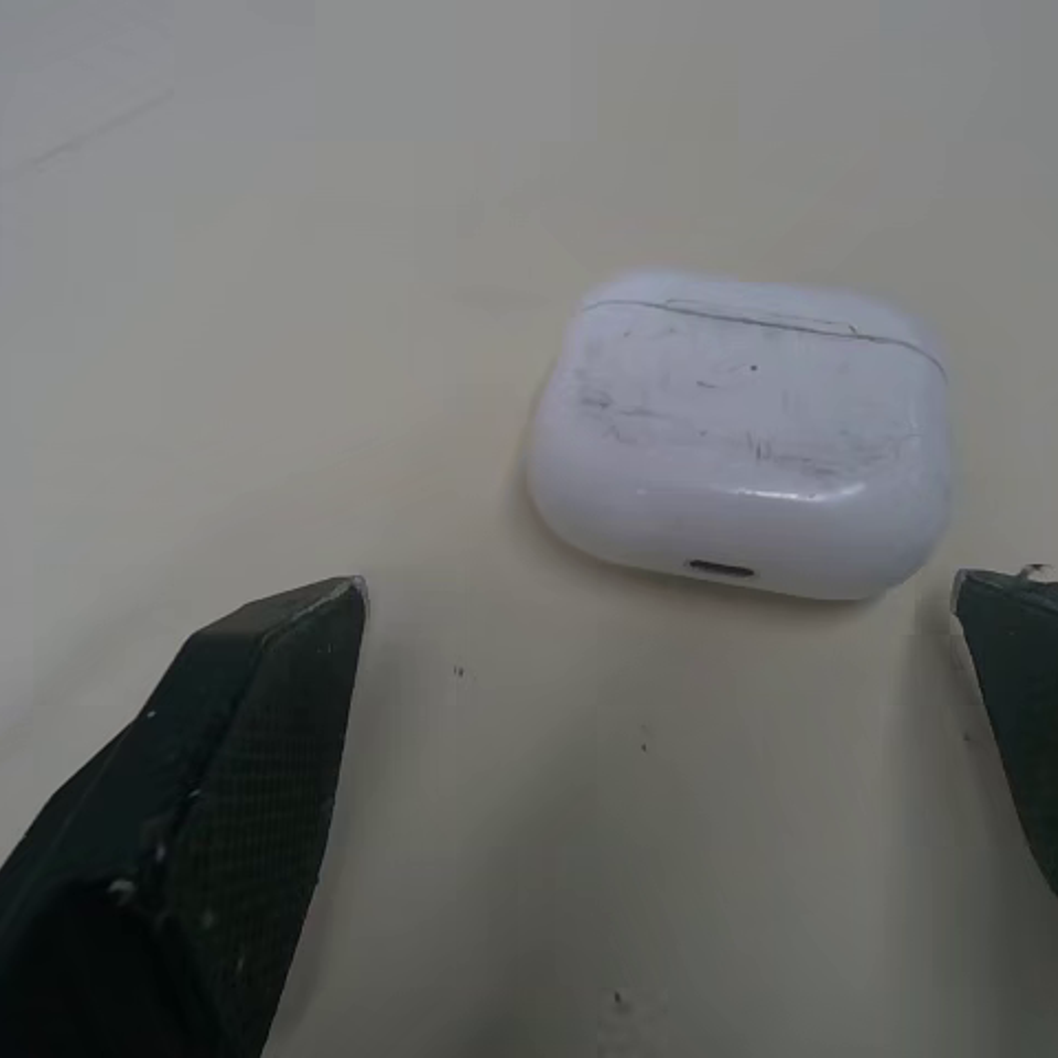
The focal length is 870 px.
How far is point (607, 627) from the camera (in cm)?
11.2
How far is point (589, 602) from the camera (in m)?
0.11
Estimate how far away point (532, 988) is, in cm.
8.7
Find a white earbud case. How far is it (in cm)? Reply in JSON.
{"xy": [741, 435], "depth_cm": 10.1}
